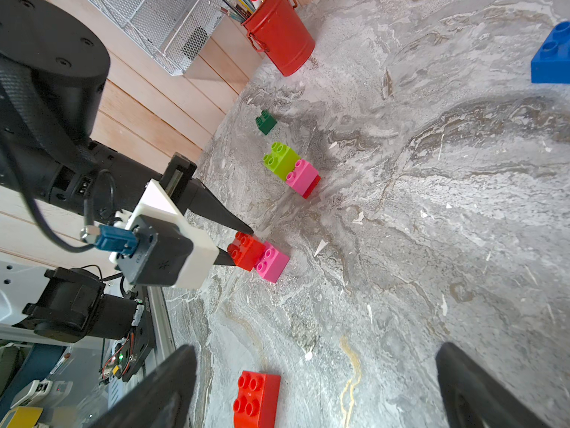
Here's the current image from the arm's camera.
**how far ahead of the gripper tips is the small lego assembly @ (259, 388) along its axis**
6.7 cm

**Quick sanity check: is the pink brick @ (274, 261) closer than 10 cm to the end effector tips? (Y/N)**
N

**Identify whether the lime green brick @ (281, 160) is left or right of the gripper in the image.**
Left

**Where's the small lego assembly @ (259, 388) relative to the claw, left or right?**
Left

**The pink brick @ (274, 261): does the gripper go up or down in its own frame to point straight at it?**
Down

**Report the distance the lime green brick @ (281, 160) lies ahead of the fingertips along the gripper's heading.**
21.3 cm

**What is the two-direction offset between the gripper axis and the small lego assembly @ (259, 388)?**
5.2 cm to the left; 13.0 cm down

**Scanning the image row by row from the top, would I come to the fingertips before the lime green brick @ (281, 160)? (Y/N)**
N

